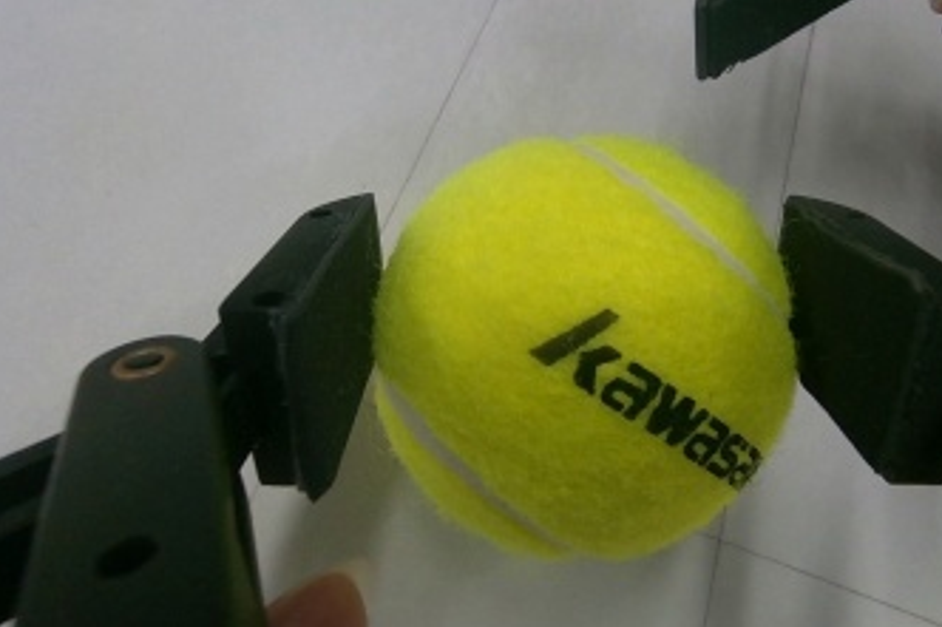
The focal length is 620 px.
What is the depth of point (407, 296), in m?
0.080
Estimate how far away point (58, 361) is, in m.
0.109
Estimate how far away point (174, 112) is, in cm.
13.0
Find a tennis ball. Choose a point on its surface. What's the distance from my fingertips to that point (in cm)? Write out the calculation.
Where the fingertips would meet: pixel (565, 265), depth ≈ 10.8 cm
Tennis ball: pixel (583, 344), depth ≈ 7.2 cm
Forward = object depth − fingertip depth = 7.2 − 10.8 = -3.6 cm
Right of the fingertips ≈ 0.0 cm
Down from the fingertips ≈ 1.1 cm
Distance = √(forward² + right² + down²) = √((-3.6)² + 0.0² + 1.1²) = 3.8 cm
